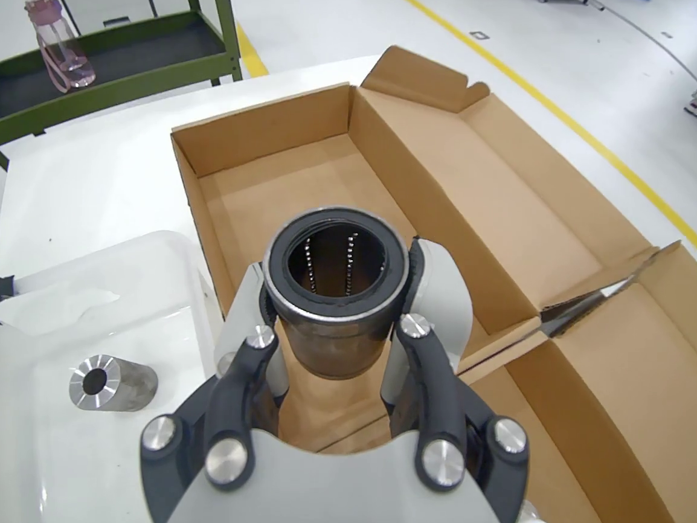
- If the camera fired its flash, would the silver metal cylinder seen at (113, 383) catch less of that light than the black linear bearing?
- Yes.
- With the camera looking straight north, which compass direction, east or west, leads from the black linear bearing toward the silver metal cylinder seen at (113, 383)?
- West.
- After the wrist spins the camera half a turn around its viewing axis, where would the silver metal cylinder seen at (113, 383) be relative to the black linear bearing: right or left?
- Right.
